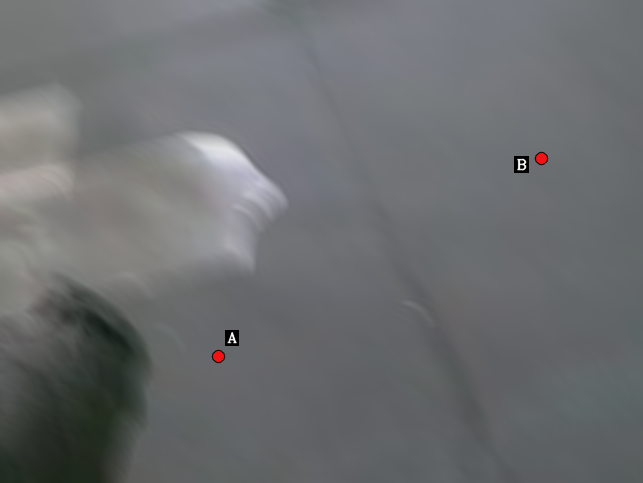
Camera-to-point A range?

The depth is 23.3 cm.

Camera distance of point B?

The depth is 26.3 cm.

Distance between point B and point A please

I get 10.0 cm.

